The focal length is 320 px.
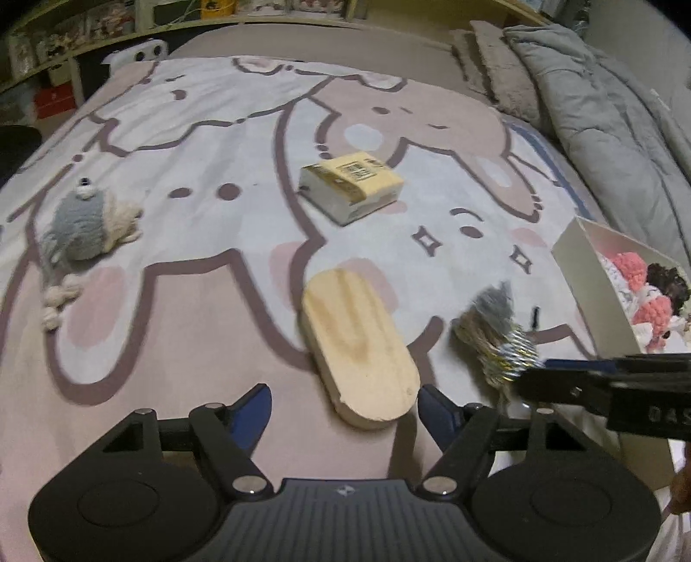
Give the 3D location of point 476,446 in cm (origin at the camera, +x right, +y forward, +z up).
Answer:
(3.5, 7.6, -3.4)

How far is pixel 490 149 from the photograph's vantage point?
38.0cm

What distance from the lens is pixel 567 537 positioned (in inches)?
1.45

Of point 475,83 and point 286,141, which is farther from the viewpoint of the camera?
point 475,83

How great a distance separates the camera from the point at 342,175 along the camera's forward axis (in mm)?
234

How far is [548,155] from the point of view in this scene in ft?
1.453

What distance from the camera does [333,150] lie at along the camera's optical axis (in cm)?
29.2

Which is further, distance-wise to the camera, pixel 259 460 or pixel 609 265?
pixel 609 265

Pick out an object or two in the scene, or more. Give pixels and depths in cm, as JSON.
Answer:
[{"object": "crocheted grey toy", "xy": [82, 229], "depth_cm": 14.7}, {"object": "wooden oval block", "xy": [358, 341], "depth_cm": 16.6}]

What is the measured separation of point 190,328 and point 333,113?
0.318m

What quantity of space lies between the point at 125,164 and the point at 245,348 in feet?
0.764

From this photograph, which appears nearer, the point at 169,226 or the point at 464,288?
the point at 169,226

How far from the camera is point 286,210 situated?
0.767ft

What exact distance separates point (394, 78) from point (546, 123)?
43.2cm

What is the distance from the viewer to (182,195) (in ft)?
0.731

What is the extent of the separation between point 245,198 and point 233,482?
0.726ft

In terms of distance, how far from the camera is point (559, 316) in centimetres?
24.1

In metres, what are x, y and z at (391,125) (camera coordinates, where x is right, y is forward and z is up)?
(0.057, 0.352, 0.241)
